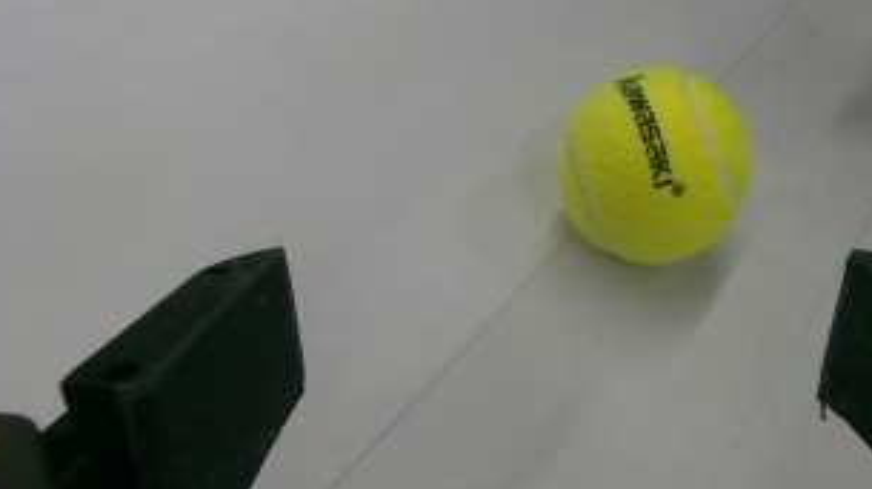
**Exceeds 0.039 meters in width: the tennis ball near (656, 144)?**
yes

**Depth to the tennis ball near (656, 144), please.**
7.4 inches

